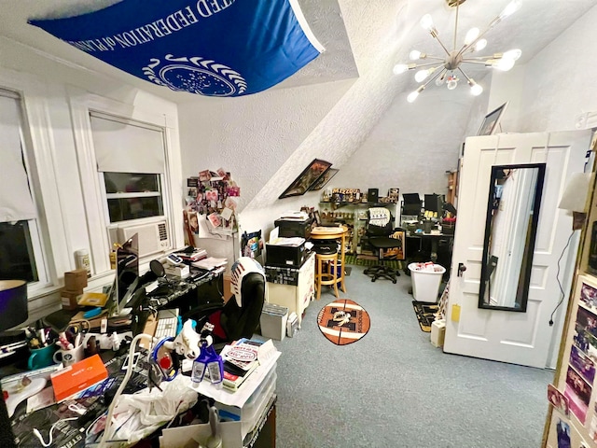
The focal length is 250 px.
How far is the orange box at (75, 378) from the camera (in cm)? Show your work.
Edge pixels: (52, 389), (104, 364)
True size ≈ 24.1 cm
Apparent size = √((104 − 52)² + (389 − 364)²) = 58 px
Distance from the camera = focal length × true size ÷ apparent size = 250 × 24.1 ÷ 58 = 103.9 cm
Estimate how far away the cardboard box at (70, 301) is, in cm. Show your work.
Edge pixels: (60, 293), (82, 293)
True size ≈ 14.4 cm
Apparent size = 82 − 60 = 22 px
Distance from the camera = focal length × true size ÷ apparent size = 250 × 14.4 ÷ 22 = 163.6 cm
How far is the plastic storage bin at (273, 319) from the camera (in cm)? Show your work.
Edge pixels: (273, 304), (273, 340)
True size ≈ 36.0 cm
Apparent size = 340 − 304 = 36 px
Distance from the camera = focal length × true size ÷ apparent size = 250 × 36.0 ÷ 36 = 250.0 cm
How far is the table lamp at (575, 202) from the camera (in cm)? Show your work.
Edge pixels: (582, 172), (573, 230)
True size ≈ 23.6 cm
Apparent size = √((582 − 573)² + (230 − 172)²) = 59 px
Distance from the camera = focal length × true size ÷ apparent size = 250 × 23.6 ÷ 59 = 100.0 cm
